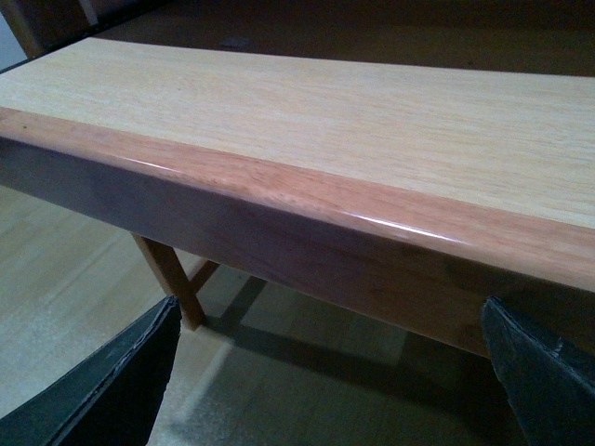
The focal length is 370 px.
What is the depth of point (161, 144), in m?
0.152
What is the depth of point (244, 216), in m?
0.131
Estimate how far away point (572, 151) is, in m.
0.148
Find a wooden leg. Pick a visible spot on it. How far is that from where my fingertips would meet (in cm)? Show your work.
Where the fingertips would meet: at (326, 310), depth ≈ 10.0 cm
Wooden leg: at (162, 257), depth ≈ 76.2 cm
Ahead = object depth − fingertip depth = 76.2 − 10.0 = 66.2 cm
Right of the fingertips ≈ -28.7 cm
Down from the fingertips ≈ 4.0 cm
Total distance = √(ahead² + right² + down²) = √(66.2² + (-28.7)² + 4.0²) = 72.3 cm
